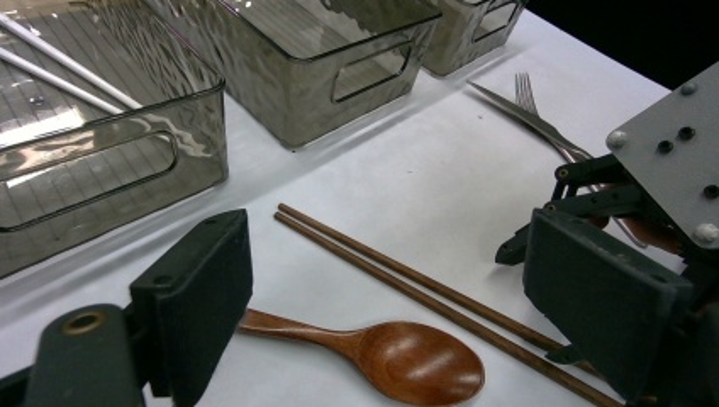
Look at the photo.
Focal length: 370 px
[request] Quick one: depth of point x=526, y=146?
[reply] 34cm
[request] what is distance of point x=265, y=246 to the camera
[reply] 23cm
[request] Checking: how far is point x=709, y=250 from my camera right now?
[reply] 15cm
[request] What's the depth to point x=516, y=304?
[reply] 24cm
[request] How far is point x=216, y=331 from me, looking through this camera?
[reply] 8cm
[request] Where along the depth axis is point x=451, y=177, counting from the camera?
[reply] 29cm
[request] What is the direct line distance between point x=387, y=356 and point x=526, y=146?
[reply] 24cm
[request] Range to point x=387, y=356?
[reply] 19cm
